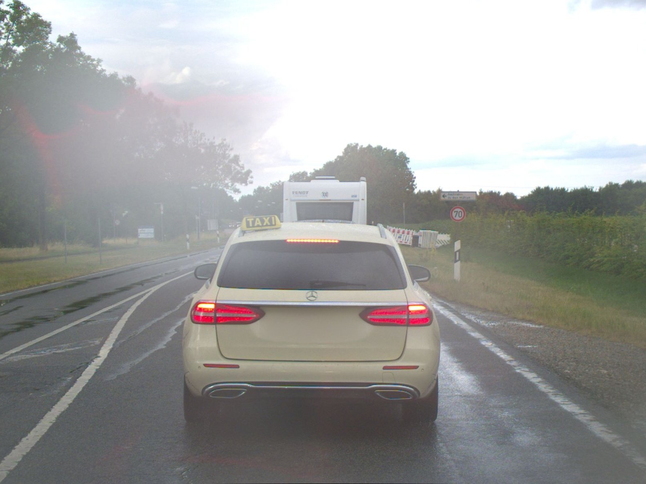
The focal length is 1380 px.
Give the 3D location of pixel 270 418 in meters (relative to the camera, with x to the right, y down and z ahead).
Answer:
(-0.34, 1.14, 8.95)

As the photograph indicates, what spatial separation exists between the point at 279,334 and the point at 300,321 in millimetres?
286

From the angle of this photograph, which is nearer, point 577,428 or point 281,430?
point 281,430

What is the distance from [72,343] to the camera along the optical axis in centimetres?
1702

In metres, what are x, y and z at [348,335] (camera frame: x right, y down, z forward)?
(0.17, 0.61, 9.10)

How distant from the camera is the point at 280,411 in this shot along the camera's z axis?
904cm

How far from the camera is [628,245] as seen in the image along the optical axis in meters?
36.5

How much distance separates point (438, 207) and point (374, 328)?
4421cm

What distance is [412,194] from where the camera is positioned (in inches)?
2087

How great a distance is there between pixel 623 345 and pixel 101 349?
633cm

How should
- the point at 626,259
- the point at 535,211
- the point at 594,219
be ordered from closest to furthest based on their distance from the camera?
the point at 626,259
the point at 594,219
the point at 535,211

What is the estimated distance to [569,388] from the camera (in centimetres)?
1236

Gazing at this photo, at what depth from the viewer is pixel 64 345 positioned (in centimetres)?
1674

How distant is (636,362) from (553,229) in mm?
34359

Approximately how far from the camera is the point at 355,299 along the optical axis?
9056 millimetres

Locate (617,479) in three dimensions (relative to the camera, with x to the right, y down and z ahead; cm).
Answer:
(172, 138, 809)

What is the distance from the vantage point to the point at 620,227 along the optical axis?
3736cm

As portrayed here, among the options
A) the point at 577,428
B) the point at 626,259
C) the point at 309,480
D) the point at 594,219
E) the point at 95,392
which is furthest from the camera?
the point at 594,219

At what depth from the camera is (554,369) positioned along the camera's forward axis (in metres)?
14.1

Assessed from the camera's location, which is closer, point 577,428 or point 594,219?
point 577,428

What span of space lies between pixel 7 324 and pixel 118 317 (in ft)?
5.55

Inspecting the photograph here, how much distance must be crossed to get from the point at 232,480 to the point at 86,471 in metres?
0.93
